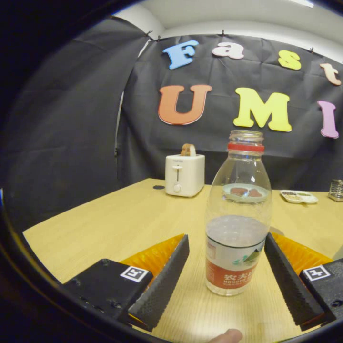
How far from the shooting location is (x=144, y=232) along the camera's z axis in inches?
12.77

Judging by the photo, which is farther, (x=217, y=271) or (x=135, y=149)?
(x=135, y=149)

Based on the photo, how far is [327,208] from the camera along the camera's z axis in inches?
13.33

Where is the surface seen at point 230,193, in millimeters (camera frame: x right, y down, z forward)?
(43, 19, 108)

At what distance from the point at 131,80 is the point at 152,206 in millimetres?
978

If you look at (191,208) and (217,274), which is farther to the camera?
(191,208)

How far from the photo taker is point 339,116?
49.5 centimetres

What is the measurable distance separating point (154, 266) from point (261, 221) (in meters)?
0.092

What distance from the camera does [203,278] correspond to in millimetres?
176

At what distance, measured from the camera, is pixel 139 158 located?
94.4cm

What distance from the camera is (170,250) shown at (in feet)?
0.386

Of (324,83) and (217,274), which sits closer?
(217,274)

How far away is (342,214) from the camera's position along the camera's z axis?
0.265m

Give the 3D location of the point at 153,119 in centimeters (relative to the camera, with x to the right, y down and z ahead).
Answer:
(-12.5, -34.8, 88.6)

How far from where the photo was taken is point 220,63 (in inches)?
29.76

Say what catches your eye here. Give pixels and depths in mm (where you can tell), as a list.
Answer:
- table [116,224]: 357 mm
- red ring [246,147]
- white ceiling [250,19]

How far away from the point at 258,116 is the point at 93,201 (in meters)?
0.900

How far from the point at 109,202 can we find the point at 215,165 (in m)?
0.553
